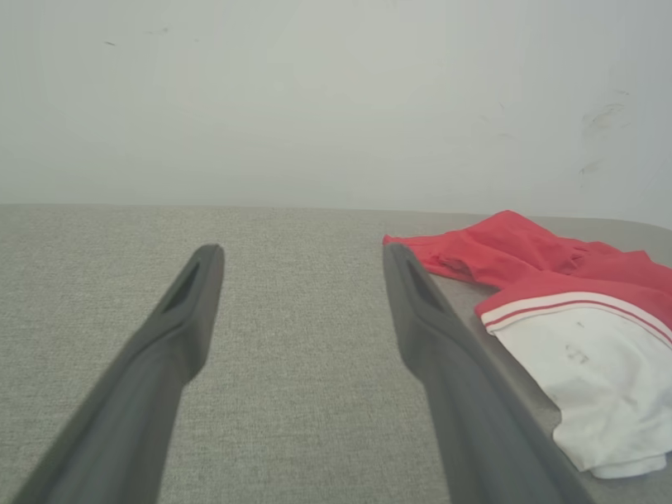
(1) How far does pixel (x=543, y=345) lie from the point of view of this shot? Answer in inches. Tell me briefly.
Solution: From where the picture was taken, pixel (x=543, y=345) is about 10.7 in away.
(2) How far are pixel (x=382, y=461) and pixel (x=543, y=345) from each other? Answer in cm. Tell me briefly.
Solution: Going straight from pixel (x=382, y=461) to pixel (x=543, y=345) covers 13.0 cm.
